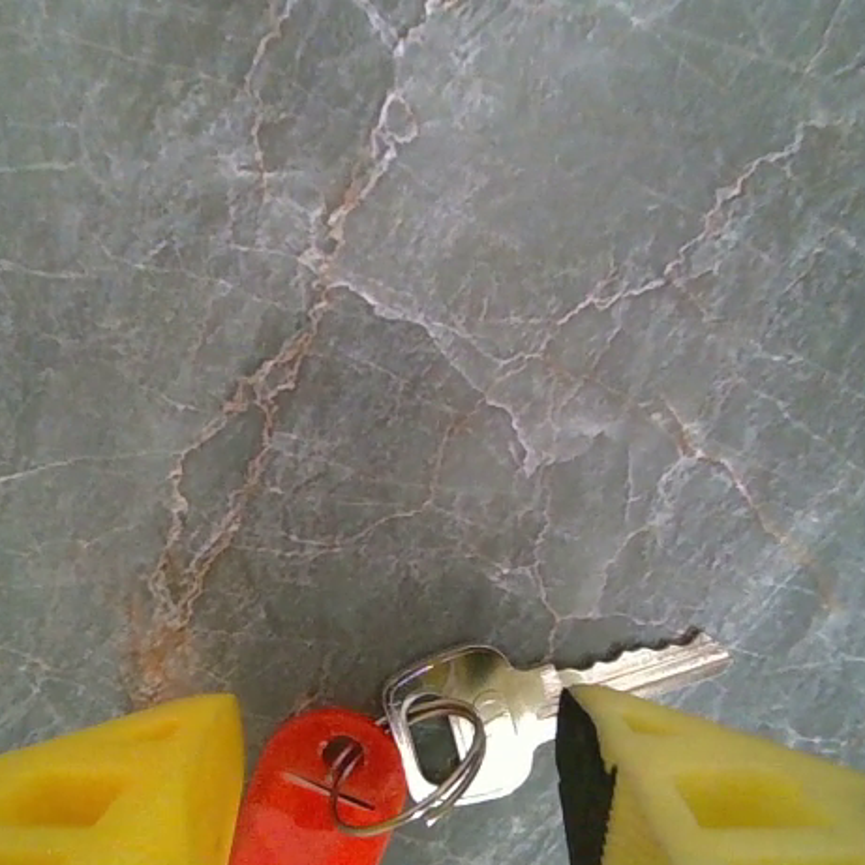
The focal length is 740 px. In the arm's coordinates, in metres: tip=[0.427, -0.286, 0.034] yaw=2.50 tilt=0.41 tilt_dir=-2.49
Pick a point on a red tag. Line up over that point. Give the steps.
Red tag: at (308, 826)
Where the gripper would land: (387, 680)
Gap right in the picture ≈ -0.012 m
Gap up in the picture ≈ -0.020 m
Picture right, in the arm's axes = (cos(yaw), sin(yaw)) = (cos(2.50), sin(2.50)) = (-0.801, 0.598)
Picture up, in the arm's axes = (-sin(yaw), cos(yaw)) = (-0.598, -0.801)
Move = gap right * picture right + gap up * picture up = -0.012 * (-0.801, 0.598) + (-0.020) * (-0.598, -0.801) = (0.022, 0.009) m
Target = tip + move = (0.427, -0.286) + (0.022, 0.009) = (0.449, -0.277) m
Distance to move = sqrt(0.022^2 + 0.009^2) = 0.024 m
Lined up before the move (within 0.02 m)? 0.024 >= 0.02, so no
